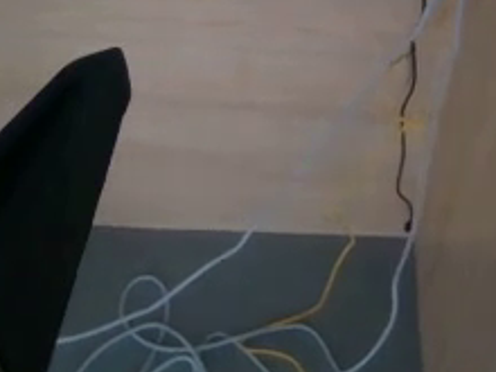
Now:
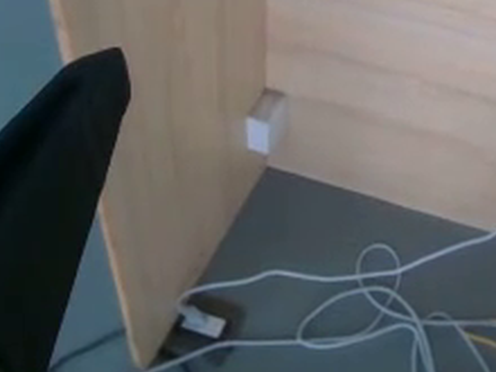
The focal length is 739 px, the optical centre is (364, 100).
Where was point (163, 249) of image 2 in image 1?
out of view
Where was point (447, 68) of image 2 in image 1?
[158, 82]
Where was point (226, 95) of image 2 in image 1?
out of view
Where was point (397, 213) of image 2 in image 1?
[157, 237]
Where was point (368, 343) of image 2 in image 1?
out of view
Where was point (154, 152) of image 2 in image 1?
out of view
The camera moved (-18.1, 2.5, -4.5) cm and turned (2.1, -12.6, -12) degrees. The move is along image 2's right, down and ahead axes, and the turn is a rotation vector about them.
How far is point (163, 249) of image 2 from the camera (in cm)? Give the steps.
In image 1: out of view, so can't triangulate
Depth ≈ 106.0 cm
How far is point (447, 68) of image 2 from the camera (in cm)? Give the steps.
In image 1: (158, 82)
Lens distortion: small
Corrected for the turn = (158, 82) rotated by (-2.1, 12.6, 12) degrees = (330, 85)
Disparity in x = 330 - 447 = -117 px
Pixels from centre = 330 - 364 = -34 px
Depth = (focal length * move right - pixels from centre * move ahead) / disparity = (739 * (-18.1) - (-34) * (-4.5)) / (-117) = (-13375.9 - 153) / (-117) = -13528.9 / (-117) = 115.6 cm
